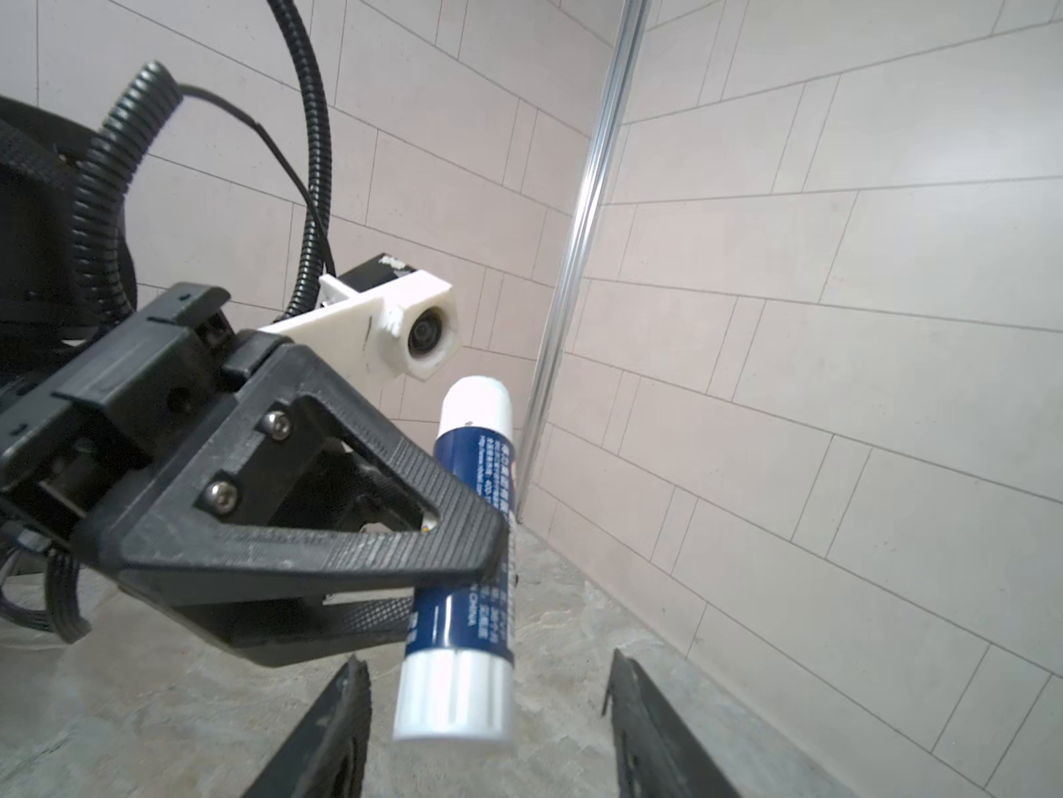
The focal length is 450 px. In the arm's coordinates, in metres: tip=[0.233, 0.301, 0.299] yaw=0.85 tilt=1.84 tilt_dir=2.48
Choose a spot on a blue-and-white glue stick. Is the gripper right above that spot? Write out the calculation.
Blue-and-white glue stick: pixel (455, 705)
Where the gripper would land: (482, 687)
Offset right in the picture ≈ -0.005 m
Offset up in the picture ≈ -0.006 m
Picture right, in the arm's axes = (cos(yaw), sin(yaw)) = (cos(0.85), sin(0.85)) = (0.660, 0.751)
Picture up, in the arm's axes = (-sin(yaw), cos(yaw)) = (-0.751, 0.660)
Move = offset right × picture right + offset up × picture up = -0.005 × (0.660, 0.751) + (-0.006) × (-0.751, 0.660) = (0.001, -0.008) m
New position = tip + move = (0.233, 0.301) + (0.001, -0.008) = (0.234, 0.293) m
Length of the move = √(0.001² + (-0.008)²) = 0.008 m
Lined up (within 0.02 m)? 0.008 < 0.02, so yes
